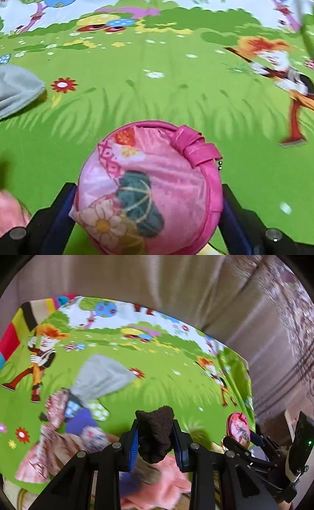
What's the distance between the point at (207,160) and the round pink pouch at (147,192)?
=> 33 mm
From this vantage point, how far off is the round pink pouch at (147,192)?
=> 98 mm
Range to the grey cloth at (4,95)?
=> 262 mm
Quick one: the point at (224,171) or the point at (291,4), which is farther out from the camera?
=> The point at (291,4)
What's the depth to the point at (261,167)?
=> 228 mm
